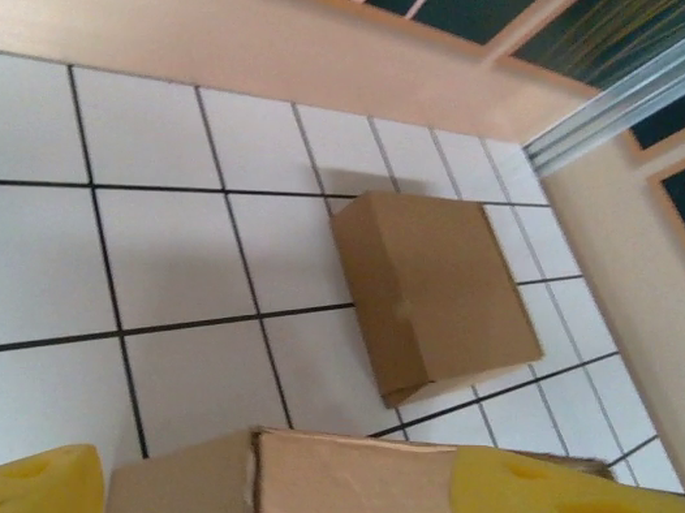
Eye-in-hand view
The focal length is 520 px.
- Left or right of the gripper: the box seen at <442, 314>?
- Right
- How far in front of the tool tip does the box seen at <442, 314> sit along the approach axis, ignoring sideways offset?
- 26.6 cm
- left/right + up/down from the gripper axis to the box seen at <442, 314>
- 12.8 cm to the right and 12.1 cm down
